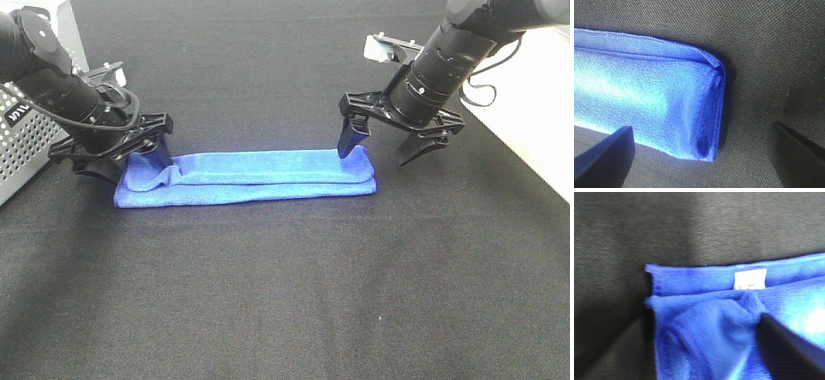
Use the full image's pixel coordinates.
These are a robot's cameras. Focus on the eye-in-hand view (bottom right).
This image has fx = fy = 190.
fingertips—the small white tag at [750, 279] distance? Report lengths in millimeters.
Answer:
48 mm
